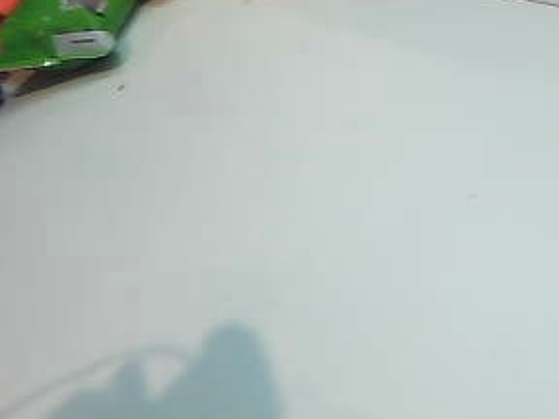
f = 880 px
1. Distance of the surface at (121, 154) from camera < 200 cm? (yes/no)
yes
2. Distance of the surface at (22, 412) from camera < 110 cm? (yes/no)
yes
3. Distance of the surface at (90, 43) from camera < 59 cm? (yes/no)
no
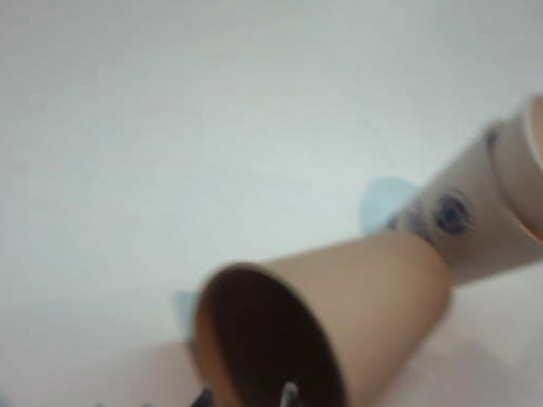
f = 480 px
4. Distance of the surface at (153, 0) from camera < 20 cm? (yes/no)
no
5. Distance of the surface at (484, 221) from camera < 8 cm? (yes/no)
no
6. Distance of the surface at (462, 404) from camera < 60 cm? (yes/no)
yes
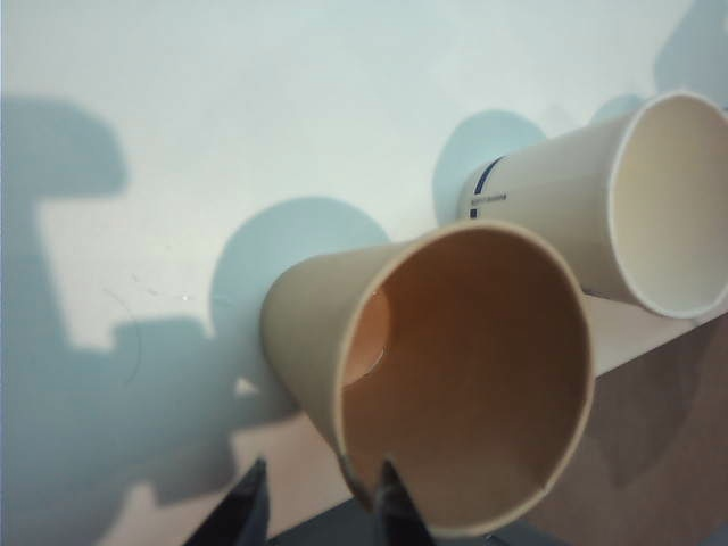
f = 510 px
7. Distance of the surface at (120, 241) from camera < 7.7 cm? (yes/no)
no
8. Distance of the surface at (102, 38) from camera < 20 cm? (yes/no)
yes
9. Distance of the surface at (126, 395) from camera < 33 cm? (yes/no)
yes
